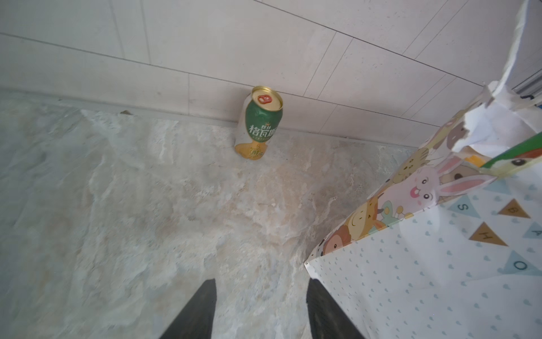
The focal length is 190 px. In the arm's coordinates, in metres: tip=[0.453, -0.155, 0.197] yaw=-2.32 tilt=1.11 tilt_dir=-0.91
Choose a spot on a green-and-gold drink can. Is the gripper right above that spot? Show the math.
Green-and-gold drink can: pixel (260, 117)
Spot straight below the gripper: (214, 310)
Offset right in the picture ≈ 0.025 m
Offset up in the picture ≈ 0.230 m
Picture right, in the arm's axes = (cos(yaw), sin(yaw)) = (cos(-2.32), sin(-2.32)) = (-0.681, -0.732)
Picture up, in the arm's axes = (-sin(yaw), cos(yaw)) = (0.732, -0.681)
Move = offset right × picture right + offset up × picture up = 0.025 × (-0.681, -0.732) + 0.230 × (0.732, -0.681) = (0.151, -0.175) m
Target = tip + move = (0.453, -0.155) + (0.151, -0.175) = (0.604, -0.330) m
Distance to move = √(0.151² + (-0.175)²) = 0.231 m
Lined up (within 0.02 m)? 0.231 ≥ 0.02, so no
